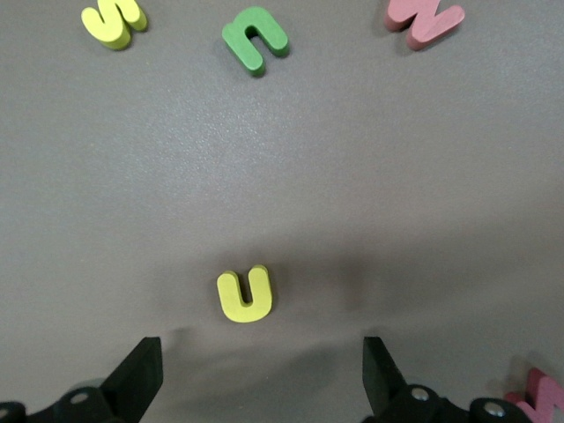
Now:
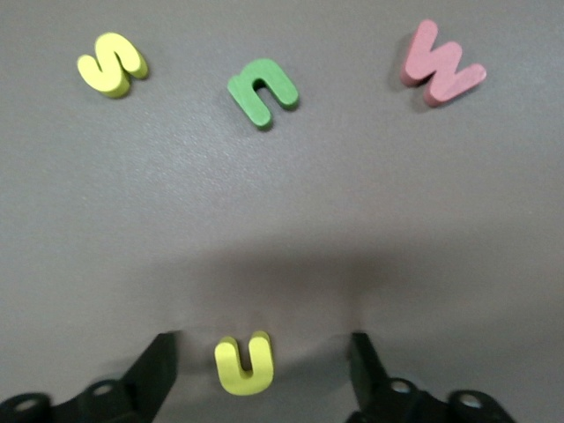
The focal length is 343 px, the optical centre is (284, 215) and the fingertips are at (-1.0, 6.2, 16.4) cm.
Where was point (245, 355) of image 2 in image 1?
[246, 287]
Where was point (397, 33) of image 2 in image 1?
out of view
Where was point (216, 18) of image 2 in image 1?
out of view
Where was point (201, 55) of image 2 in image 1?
[196, 7]
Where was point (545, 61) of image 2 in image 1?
[522, 3]
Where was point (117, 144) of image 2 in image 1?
[122, 92]
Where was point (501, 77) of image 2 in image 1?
[479, 17]
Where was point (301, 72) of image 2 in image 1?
[291, 20]
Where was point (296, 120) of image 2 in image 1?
[287, 66]
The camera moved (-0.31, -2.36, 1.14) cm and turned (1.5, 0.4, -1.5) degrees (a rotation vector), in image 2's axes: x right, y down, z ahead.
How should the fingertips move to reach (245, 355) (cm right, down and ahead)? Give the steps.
Same point in image 1: (246, 287)
Lens distortion: small
With the camera's turn undone = (246, 287) rotated by (-1.5, -0.4, 1.5) degrees = (241, 295)
Parallax in y = 295 − 355 = -60 px
Pixels from centre = 295 − 215 = 80 px
Depth = (focal length × move down − pixels from centre × move ahead) ÷ parallax = (343 × (-2.36) − 80 × 1.14) ÷ (-60) = (-809.48 − 91.2) ÷ (-60) = -900.68 ÷ (-60) = 15.0 cm
Right of the camera = (x − centre x) × depth ÷ focal length = (245 − 284) × 15.0 ÷ 343 = -1.7 cm
Down from the camera = (y − centre y) × depth ÷ focal length = (355 − 215) × 15.0 ÷ 343 = 6.1 cm
From the fingertips = (right, down, depth) − fingertips = (-1.7, 6.1, 15.0) − (-1.0, 6.2, 16.4) = (-0.7, -0.1, -1.4) cm
Between the fingers? yes
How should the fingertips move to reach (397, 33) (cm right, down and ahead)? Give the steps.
Same point in image 1: out of view, so can't triangulate
Estimated depth ≈ 14.9 cm
Right of the camera = (x − centre x) × depth ÷ focal length = (397 − 284) × 14.9 ÷ 343 = 4.9 cm
Down from the camera = (y − centre y) × depth ÷ focal length = (33 − 215) × 14.9 ÷ 343 = -7.9 cm
From the fingertips = (right, down, depth) − fingertips = (4.9, -7.9, 14.9) − (-1.0, 6.2, 16.4) = (5.9, -14.1, -1.5) cm
Between the fingers? no
